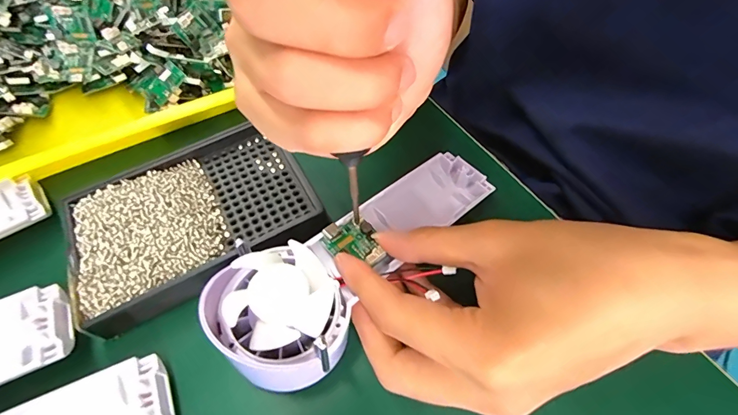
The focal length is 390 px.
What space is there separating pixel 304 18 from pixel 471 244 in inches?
4.45

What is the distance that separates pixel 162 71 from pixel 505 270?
255 mm

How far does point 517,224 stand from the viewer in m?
0.172

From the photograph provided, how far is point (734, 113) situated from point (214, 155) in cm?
30.5

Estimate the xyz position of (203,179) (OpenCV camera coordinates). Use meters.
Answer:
(-0.107, -0.018, 0.248)

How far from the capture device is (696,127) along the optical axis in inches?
8.85

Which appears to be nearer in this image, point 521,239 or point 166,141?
point 521,239

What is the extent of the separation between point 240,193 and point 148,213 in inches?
2.08

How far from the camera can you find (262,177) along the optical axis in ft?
0.817

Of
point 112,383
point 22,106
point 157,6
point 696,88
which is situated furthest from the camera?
point 157,6

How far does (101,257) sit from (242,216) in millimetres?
77

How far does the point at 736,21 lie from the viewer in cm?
18.6

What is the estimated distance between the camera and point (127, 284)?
0.676 ft

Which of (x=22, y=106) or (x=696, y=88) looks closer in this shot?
(x=696, y=88)

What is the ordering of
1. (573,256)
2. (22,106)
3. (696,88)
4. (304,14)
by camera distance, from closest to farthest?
1. (304,14)
2. (573,256)
3. (696,88)
4. (22,106)

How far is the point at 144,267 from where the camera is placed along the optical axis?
8.32 inches

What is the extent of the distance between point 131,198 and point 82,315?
7.0 cm

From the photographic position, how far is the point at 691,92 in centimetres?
22.0

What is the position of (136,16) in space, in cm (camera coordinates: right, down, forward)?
(-18.3, -15.1, 30.4)

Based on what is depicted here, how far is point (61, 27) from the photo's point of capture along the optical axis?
294 mm

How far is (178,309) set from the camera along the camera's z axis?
21.9 centimetres

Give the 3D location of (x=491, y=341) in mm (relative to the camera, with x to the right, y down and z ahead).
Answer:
(43, 47, 135)

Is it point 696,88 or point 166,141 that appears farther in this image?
point 166,141
